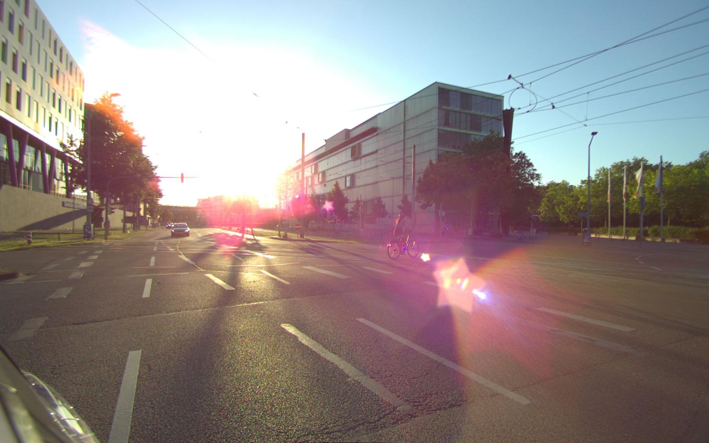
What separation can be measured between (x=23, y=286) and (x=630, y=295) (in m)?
13.3

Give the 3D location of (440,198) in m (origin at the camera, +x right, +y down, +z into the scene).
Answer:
(12.58, -2.87, 50.45)

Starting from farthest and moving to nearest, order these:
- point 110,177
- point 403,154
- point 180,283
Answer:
point 403,154, point 110,177, point 180,283

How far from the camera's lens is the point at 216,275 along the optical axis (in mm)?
10306

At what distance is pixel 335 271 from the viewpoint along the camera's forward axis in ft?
36.1

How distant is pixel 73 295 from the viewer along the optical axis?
7535 mm

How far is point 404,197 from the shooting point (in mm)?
63142

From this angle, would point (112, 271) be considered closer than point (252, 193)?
Yes

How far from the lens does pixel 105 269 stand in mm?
11588

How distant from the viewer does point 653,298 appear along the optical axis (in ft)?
22.6

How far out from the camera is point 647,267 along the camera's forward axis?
41.3 feet

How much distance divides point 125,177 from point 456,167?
45.9 metres

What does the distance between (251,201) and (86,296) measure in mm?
41251

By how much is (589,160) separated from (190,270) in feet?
122

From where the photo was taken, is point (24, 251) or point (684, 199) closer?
point (24, 251)

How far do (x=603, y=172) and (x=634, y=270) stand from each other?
71942 mm

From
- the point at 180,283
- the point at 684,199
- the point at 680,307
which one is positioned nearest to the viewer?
the point at 680,307

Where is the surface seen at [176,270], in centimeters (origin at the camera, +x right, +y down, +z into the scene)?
(-541, 152, 1154)

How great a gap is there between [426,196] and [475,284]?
1729 inches

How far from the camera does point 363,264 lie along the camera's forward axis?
494 inches

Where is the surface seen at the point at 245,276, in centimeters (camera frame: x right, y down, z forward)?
(-285, 151, 1018)

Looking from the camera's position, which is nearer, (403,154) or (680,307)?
(680,307)

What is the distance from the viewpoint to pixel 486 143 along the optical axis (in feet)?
185
